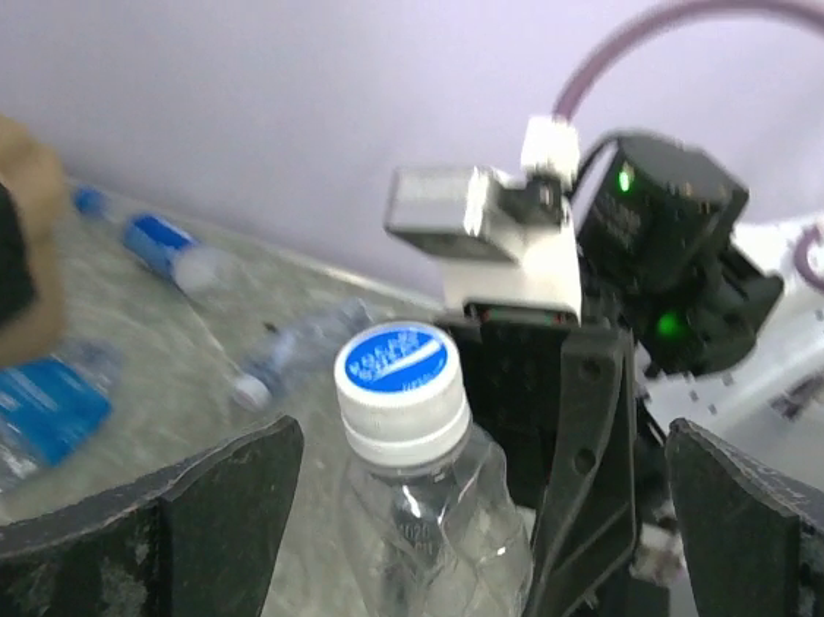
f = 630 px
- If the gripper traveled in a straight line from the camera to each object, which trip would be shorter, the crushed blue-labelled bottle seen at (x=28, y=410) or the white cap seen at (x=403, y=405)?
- The white cap
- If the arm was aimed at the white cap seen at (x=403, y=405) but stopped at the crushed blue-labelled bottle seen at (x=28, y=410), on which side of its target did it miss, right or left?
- Left
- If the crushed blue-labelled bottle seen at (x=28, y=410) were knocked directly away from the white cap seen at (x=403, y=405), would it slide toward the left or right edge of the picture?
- Left
